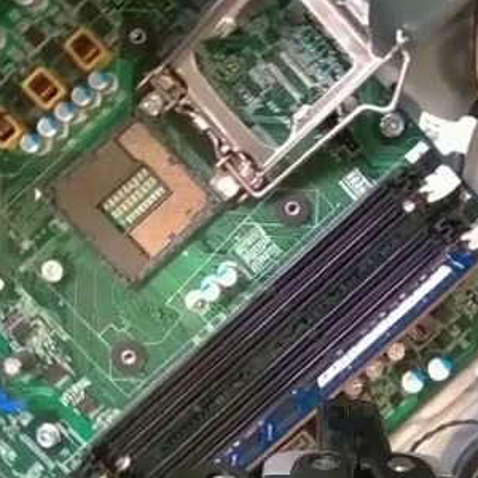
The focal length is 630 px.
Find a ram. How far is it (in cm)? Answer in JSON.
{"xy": [407, 311], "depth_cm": 18.7}
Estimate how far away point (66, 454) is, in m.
0.214
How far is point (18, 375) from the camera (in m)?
0.207
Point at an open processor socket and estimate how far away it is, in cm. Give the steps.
Location: (137, 193)
Edge pixels: (91, 154), (176, 246)
Size in pixels = √((176 − 91)² + (246 − 154)²) = 125 px
Physical size ≈ 4.0 cm
Distance from the camera = focal length × physical size / size in pixels = 630 × 4.0 / 125 = 20.2 cm
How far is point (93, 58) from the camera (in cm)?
19.5
